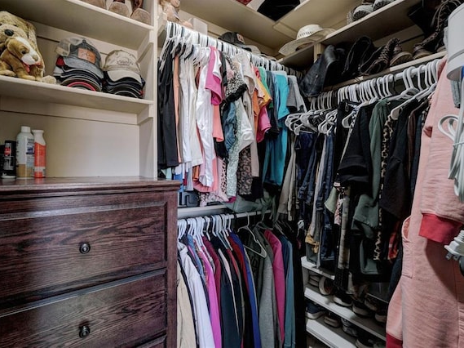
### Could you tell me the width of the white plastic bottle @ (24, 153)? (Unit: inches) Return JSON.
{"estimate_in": 3}

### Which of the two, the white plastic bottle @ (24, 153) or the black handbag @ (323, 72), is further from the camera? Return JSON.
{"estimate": "black handbag"}

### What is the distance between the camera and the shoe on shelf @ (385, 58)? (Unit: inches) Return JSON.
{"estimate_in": 48}

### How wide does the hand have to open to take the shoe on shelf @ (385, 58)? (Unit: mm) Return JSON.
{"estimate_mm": 98}

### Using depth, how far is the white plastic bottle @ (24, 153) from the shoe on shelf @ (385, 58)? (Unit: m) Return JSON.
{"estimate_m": 1.59}

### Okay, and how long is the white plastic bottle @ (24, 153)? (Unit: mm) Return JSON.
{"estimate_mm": 203}

